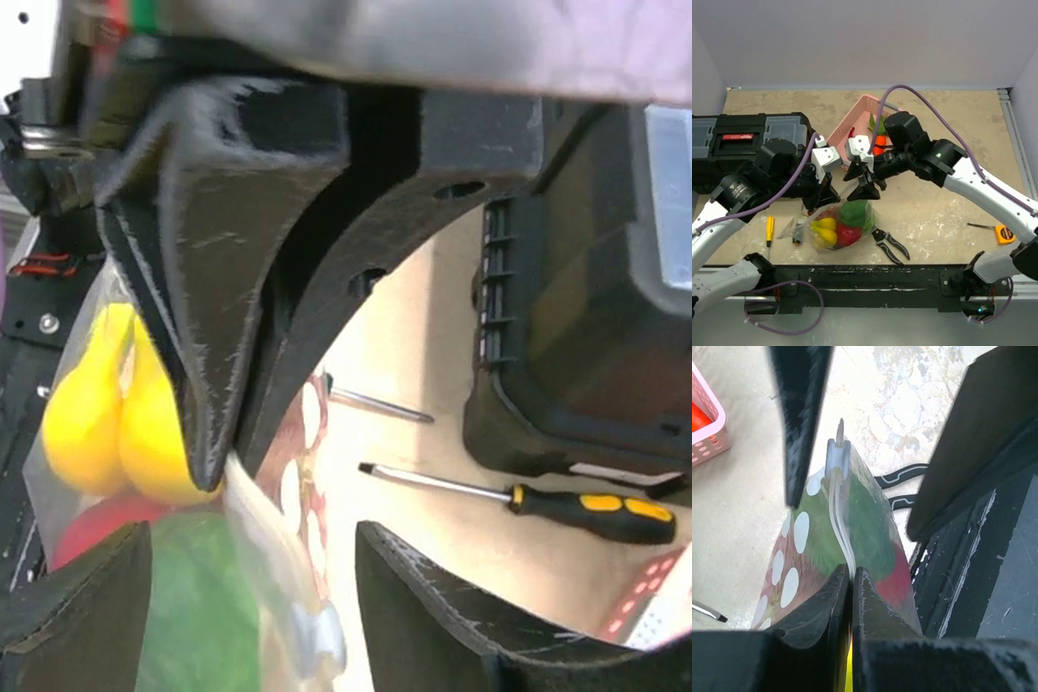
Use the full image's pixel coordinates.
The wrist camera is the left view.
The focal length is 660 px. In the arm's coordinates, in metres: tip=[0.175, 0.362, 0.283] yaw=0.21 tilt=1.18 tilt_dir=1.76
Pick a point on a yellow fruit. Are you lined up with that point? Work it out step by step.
Yellow fruit: pixel (115, 408)
Spot straight below the gripper: (227, 626)
Offset right in the picture ≈ -0.048 m
Offset up in the picture ≈ 0.067 m
Picture right, in the arm's axes = (cos(yaw), sin(yaw)) = (cos(0.21), sin(0.21)) = (0.978, 0.208)
Picture up, in the arm's axes = (-sin(yaw), cos(yaw)) = (-0.208, 0.978)
Move = offset right × picture right + offset up × picture up = -0.048 × (0.978, 0.208) + 0.067 × (-0.208, 0.978) = (-0.061, 0.056) m
Target = tip + move = (0.175, 0.362) + (-0.061, 0.056) = (0.114, 0.418) m
Length of the move = √((-0.061)² + 0.056²) = 0.083 m
Lined up (within 0.02 m)? 0.083 ≥ 0.02, so no
